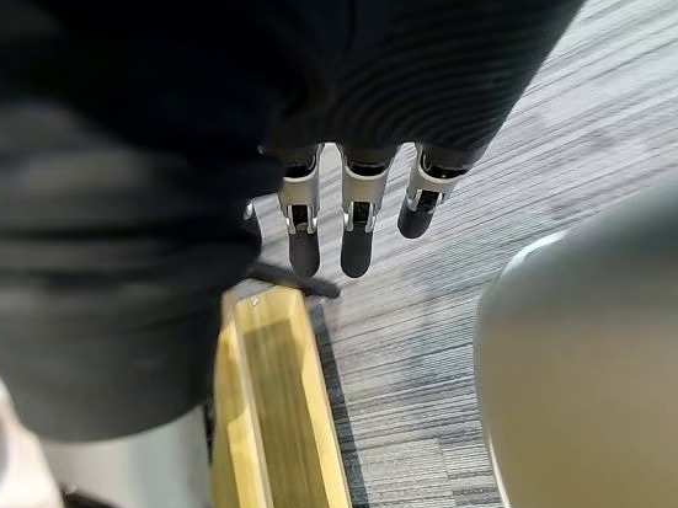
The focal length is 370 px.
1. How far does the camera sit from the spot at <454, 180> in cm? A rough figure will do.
11
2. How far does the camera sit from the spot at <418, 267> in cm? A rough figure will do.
60
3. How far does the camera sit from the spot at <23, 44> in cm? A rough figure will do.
3
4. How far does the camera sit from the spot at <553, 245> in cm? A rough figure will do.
15
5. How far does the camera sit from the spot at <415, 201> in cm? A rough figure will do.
13
